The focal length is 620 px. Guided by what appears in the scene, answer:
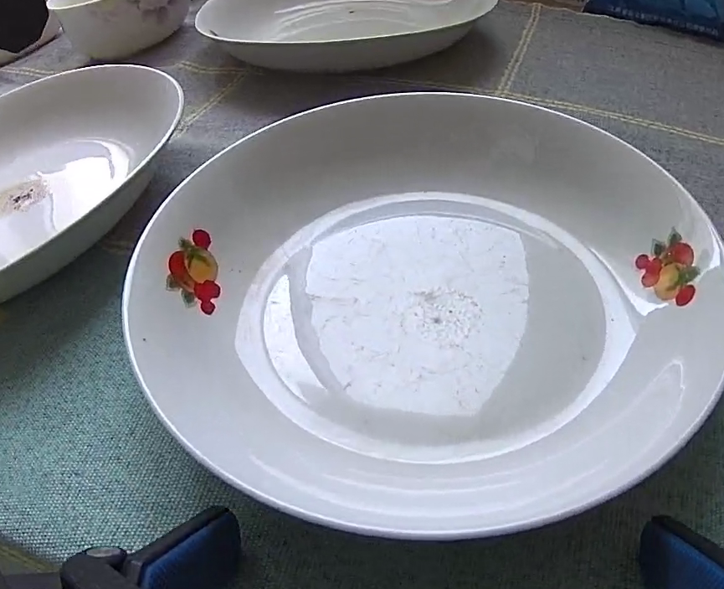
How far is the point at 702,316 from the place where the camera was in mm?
166

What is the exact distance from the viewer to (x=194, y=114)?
32.5cm

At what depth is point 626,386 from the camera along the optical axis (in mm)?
167

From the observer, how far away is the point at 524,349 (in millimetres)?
186

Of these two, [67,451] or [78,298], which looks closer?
[67,451]

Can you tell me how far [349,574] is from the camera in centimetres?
14.6

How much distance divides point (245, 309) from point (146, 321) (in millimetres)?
40

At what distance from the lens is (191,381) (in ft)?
0.557

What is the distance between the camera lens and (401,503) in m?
0.139

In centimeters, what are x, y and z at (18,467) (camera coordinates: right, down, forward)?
(-11.3, 5.2, 17.7)

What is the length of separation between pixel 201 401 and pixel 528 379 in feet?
0.305

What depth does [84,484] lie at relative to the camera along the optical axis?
0.562ft

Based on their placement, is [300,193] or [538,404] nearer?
[538,404]

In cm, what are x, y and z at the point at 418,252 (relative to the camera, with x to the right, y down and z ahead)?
(2.0, -1.5, 22.3)

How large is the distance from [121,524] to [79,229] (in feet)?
0.349

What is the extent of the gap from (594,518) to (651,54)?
12.73 inches

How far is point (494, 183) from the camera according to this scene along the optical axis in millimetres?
237

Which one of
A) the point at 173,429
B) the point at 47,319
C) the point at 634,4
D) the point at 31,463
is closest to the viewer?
the point at 173,429

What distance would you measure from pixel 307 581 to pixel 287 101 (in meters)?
0.250

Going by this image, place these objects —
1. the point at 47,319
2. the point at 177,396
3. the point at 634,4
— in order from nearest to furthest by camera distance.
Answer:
1. the point at 177,396
2. the point at 47,319
3. the point at 634,4

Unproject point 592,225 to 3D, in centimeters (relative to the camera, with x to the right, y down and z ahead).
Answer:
(8.3, -2.6, 21.7)

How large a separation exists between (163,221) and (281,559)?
11.5 centimetres

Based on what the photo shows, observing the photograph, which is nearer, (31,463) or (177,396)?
(177,396)
